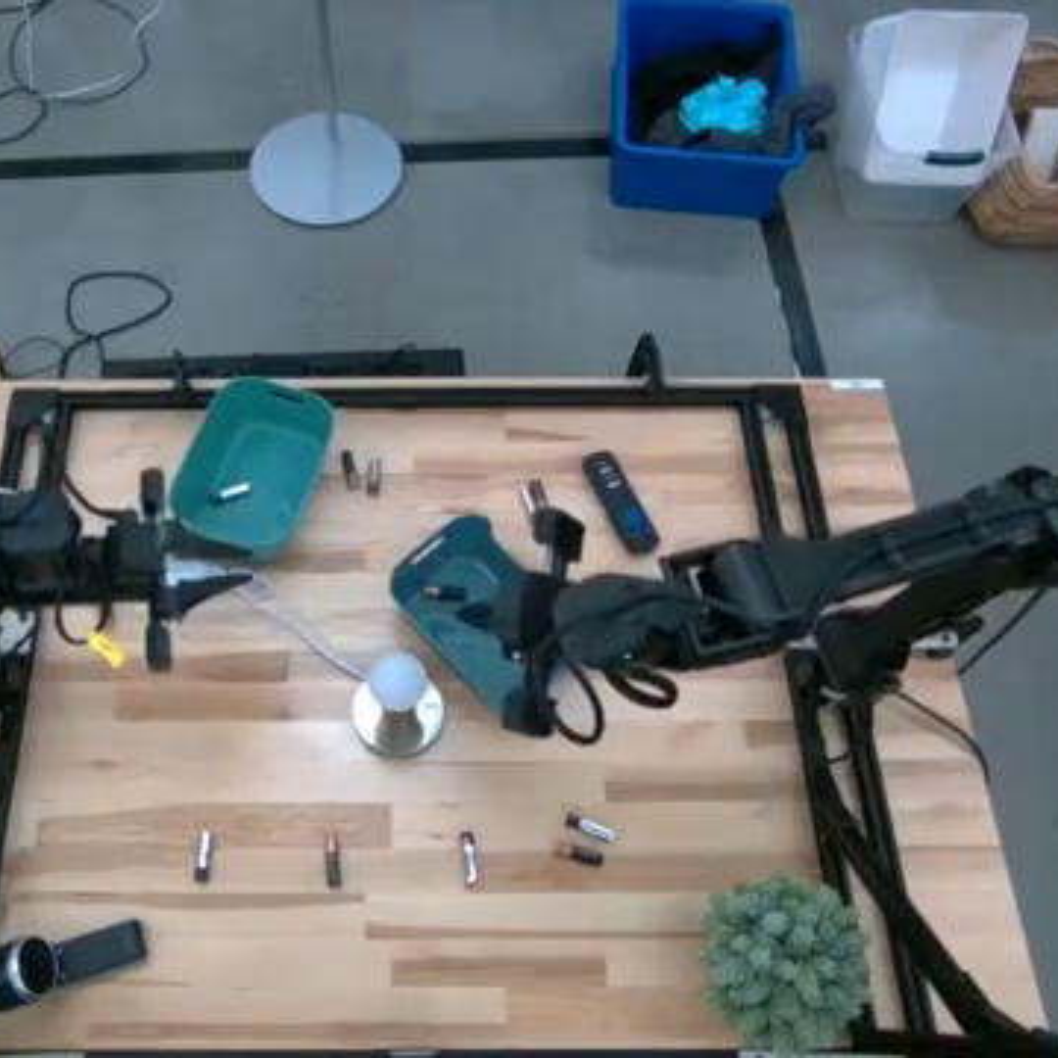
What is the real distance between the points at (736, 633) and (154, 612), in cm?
49.0
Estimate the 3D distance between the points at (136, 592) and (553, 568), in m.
0.358
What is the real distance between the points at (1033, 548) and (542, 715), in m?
0.358
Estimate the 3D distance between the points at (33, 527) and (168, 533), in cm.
13.9
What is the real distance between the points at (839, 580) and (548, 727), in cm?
23.7
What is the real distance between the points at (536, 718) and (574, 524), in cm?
15.9
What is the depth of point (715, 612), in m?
0.654
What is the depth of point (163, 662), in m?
0.804
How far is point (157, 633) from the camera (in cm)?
80.9
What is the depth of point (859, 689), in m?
0.905
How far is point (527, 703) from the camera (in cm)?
71.5
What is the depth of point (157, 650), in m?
0.804
